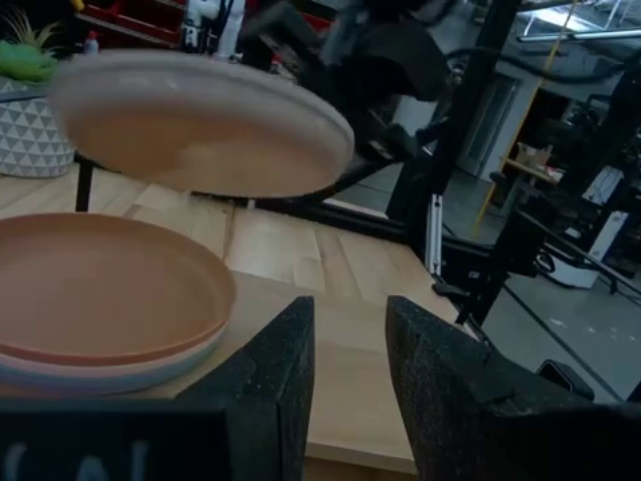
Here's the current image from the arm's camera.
Q: Work out how far the gripper fingertips are from the tan plate seen at (75, 286).
a) 67.8 cm b) 45.1 cm c) 20.0 cm d) 30.0 cm
A: d
Q: In the gripper's camera frame: up or down to point at the lighter plate seen at (88, 374)?
a) up b) down
A: b
Q: Need the left-right offset of the lighter plate seen at (88, 374) wrt the fingertips.
a) right: 13.7 cm b) left: 13.7 cm
A: b
Q: In gripper-forward terms, how far away is the lighter plate seen at (88, 374) from the tips?
a) 5.2 cm b) 10.1 cm c) 19.7 cm d) 2.7 cm
A: b
